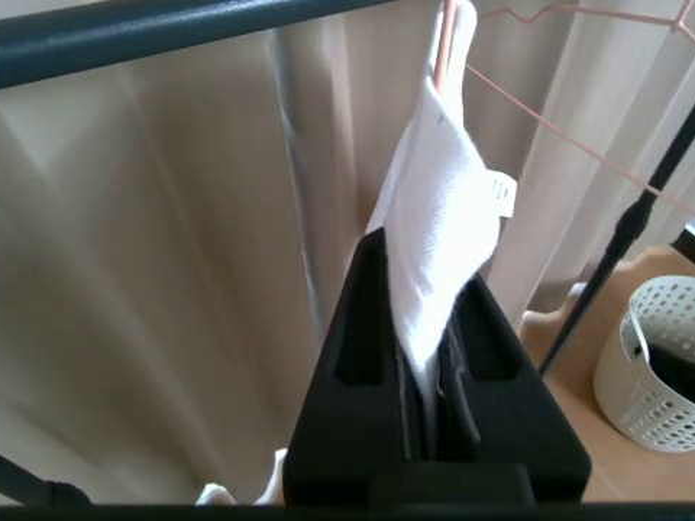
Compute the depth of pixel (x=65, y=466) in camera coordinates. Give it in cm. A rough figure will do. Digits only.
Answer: 74
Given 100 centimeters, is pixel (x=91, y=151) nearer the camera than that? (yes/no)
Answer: yes
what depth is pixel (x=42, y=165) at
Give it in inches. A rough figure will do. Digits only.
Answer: 16
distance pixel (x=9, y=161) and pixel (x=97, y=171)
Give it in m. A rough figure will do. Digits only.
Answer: 0.07
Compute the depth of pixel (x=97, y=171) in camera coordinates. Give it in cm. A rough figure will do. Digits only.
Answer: 45
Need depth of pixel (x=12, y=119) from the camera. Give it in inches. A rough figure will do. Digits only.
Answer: 15
